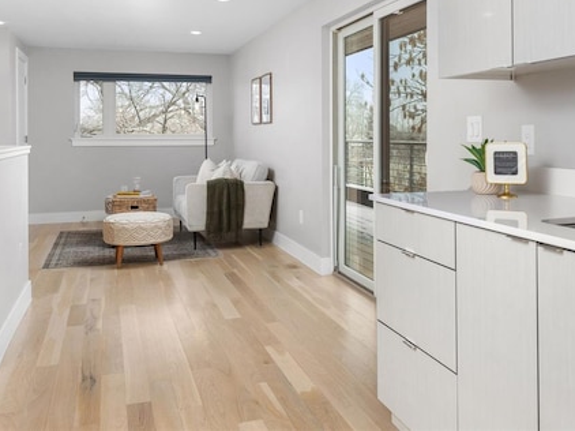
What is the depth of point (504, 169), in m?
2.412
